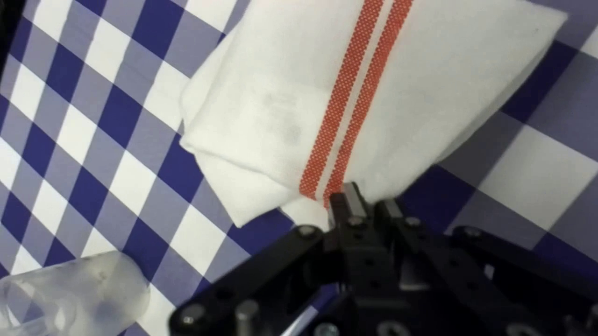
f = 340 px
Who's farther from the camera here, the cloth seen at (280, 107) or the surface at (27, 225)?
the surface at (27, 225)
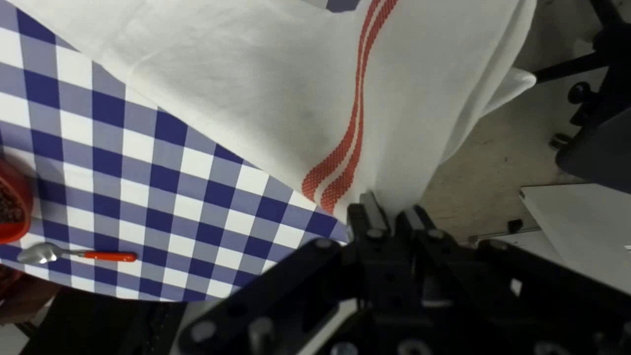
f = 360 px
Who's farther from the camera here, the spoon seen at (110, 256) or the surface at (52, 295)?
the surface at (52, 295)
